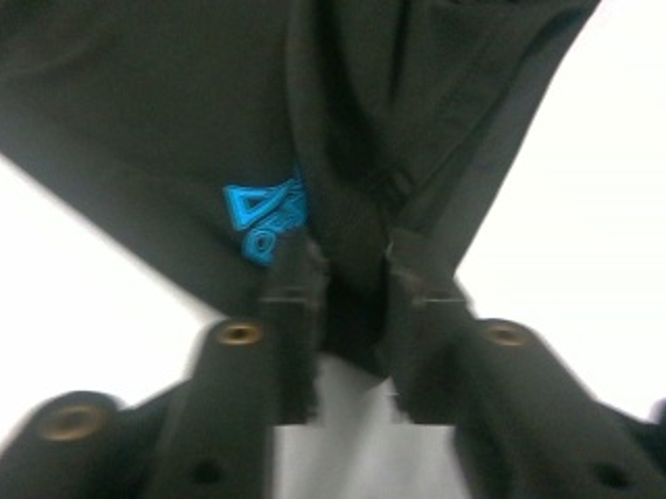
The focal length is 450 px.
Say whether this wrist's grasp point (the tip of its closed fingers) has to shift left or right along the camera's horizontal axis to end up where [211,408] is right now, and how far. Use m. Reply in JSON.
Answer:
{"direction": "left", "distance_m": 0.018}

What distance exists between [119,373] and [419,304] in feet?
0.289

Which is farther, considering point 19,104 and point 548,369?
point 19,104

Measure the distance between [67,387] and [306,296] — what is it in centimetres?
8.4

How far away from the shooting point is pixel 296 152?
5.51 inches

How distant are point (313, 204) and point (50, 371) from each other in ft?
0.286

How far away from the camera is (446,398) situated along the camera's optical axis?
0.077 meters

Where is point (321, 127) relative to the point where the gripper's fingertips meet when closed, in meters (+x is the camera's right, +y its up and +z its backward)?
(-0.006, 0.047, -0.031)

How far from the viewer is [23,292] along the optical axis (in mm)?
134

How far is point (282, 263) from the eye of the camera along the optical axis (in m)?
0.092

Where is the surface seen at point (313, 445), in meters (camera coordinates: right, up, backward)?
(-0.005, -0.047, -0.109)

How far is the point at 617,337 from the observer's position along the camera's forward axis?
0.386 feet

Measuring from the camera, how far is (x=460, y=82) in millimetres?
156

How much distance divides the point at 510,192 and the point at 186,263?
92 millimetres

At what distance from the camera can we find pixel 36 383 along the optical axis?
4.70 inches

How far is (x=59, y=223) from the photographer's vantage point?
141 mm

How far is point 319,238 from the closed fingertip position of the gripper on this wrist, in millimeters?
12

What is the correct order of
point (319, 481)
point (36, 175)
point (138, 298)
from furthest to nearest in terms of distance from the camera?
1. point (36, 175)
2. point (138, 298)
3. point (319, 481)

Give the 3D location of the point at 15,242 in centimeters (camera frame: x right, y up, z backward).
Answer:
(-10.6, 0.2, -14.3)

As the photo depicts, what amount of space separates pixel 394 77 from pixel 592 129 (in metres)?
0.066

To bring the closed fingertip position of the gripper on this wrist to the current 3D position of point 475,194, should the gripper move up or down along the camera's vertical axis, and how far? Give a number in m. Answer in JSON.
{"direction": "up", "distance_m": 0.022}

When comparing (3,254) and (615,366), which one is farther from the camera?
(3,254)

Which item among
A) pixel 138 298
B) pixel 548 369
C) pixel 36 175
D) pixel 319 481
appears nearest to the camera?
pixel 548 369

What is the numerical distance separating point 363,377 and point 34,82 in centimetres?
16.9

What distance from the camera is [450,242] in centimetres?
11.5

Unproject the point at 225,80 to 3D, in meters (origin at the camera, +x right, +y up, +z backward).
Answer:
(-0.039, 0.062, -0.162)

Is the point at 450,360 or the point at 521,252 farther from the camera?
the point at 521,252
